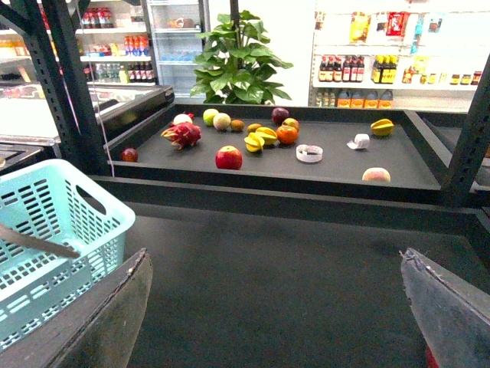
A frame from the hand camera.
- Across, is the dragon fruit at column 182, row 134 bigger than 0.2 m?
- no
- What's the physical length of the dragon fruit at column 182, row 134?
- That's around 0.14 m.
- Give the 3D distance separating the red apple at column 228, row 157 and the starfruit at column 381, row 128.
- approx 0.71 m
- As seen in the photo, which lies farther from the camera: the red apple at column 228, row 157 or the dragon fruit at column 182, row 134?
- Farther: the dragon fruit
